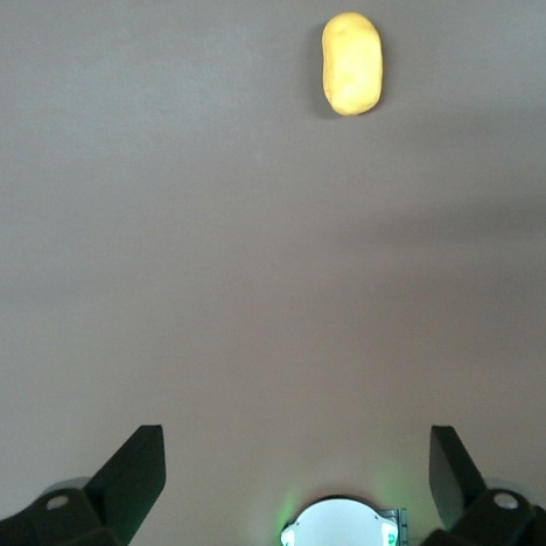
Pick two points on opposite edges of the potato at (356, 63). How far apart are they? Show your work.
Actual size ≈ 5.6 cm
Opposite edges: (324, 64), (382, 63)
Apparent size = √((382 − 324)² + (64 − 63)²) = 58 px
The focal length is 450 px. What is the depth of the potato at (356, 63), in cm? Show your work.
Distance from the camera = focal length × actual size / apparent size = 450 × 5.6 / 58 = 43.4 cm
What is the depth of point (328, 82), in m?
0.444
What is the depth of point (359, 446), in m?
0.646
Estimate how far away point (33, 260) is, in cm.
55.4
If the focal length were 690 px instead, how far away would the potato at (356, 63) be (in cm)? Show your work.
Distance from the camera = focal length × actual size / apparent size = 690 × 5.6 / 58 = 66.6 cm
